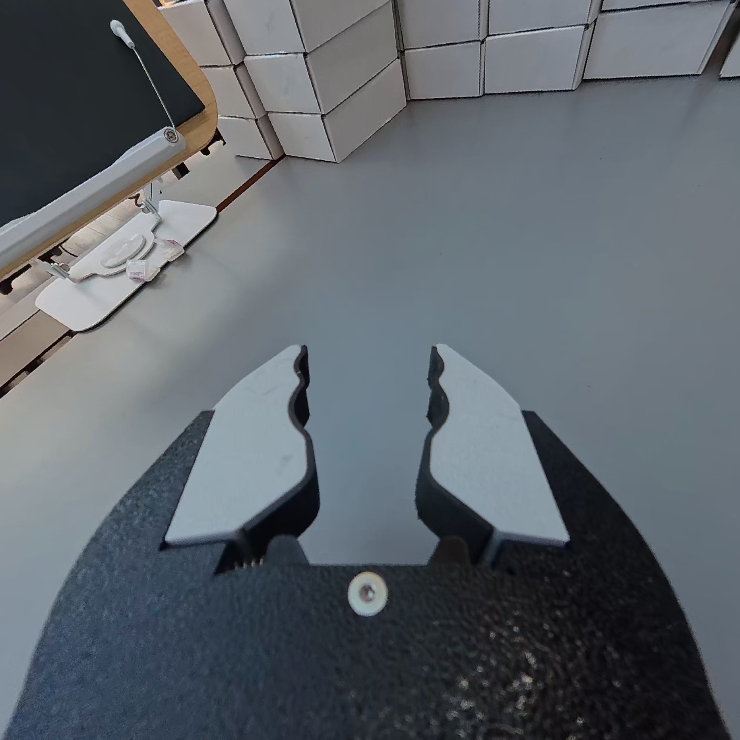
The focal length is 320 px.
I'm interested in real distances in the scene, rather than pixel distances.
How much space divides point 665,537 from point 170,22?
660 millimetres

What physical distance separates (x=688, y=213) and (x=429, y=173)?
0.23m

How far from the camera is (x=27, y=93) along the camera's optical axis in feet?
0.86

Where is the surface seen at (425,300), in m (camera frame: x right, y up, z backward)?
(0.044, 0.055, -0.256)

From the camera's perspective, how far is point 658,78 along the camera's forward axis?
1.128 ft

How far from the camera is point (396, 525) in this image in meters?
0.17

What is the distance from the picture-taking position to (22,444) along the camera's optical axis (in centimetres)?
27.9

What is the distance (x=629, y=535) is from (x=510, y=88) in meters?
0.53

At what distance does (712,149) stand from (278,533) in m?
0.42

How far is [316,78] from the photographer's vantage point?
1.150 feet

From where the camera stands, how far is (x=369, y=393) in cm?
22.2

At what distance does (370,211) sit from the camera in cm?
34.4

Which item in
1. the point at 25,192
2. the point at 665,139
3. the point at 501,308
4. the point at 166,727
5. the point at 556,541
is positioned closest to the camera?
the point at 166,727

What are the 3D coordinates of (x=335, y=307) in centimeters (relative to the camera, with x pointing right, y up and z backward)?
(-3.0, 5.3, -27.7)

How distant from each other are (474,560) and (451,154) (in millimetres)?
417

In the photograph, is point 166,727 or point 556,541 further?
point 556,541

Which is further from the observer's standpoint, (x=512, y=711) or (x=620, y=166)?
(x=620, y=166)

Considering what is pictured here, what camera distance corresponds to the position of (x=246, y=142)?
48.1 cm

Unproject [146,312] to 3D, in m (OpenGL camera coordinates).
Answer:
(-0.240, 0.060, -0.345)

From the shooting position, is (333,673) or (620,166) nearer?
(333,673)

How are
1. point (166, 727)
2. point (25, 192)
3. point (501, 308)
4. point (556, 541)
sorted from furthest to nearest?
point (25, 192)
point (501, 308)
point (556, 541)
point (166, 727)

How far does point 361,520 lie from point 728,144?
41.1 centimetres

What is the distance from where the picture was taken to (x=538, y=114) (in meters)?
0.36
